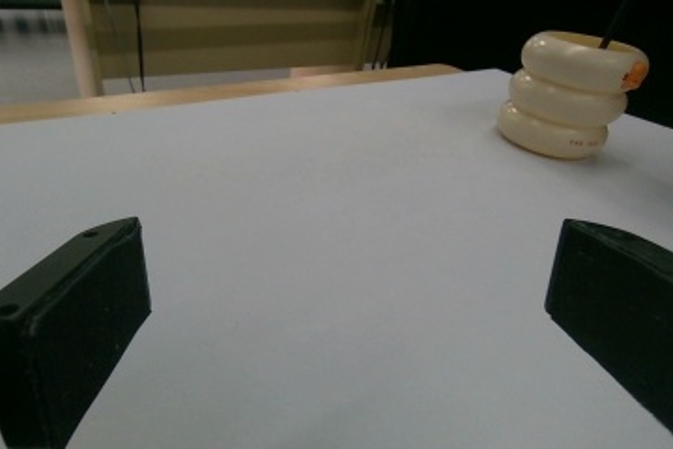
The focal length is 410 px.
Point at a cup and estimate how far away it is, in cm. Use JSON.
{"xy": [571, 86], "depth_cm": 35.7}
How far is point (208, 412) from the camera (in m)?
0.155
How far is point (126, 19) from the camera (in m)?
1.338
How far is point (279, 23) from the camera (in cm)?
163.5
